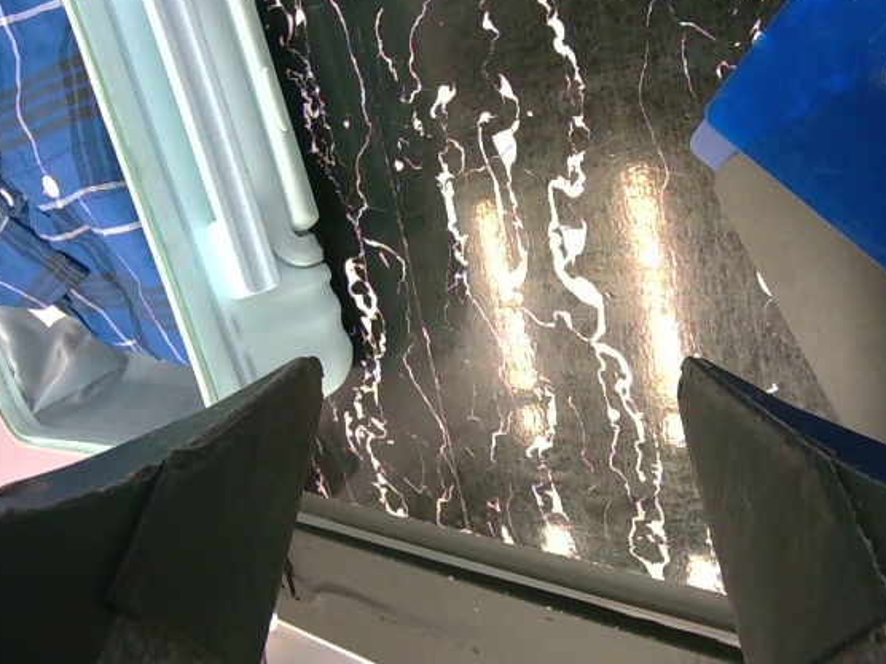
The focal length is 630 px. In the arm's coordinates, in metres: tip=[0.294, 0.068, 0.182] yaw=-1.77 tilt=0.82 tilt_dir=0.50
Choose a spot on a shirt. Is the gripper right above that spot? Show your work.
Shirt: at (69, 246)
Where the gripper would land: (713, 245)
Error right in the image ≈ -0.390 m
Error up in the image ≈ -0.024 m
Image right, in the arm's axes = (cos(yaw), sin(yaw)) = (cos(-1.77), sin(-1.77)) = (-0.198, -0.980)
Image up, in the arm's axes = (-sin(yaw), cos(yaw)) = (0.980, -0.198)
Move = error right · image right + error up · image up = -0.390 · (-0.198, -0.980) + (-0.024) · (0.980, -0.198) = (0.054, 0.387) m
Target = tip + move = (0.294, 0.068) + (0.054, 0.387) = (0.348, 0.455) m
Distance to move = √(0.054² + 0.387²) = 0.391 m
Lined up (within 0.02 m)? 0.391 ≥ 0.02, so no
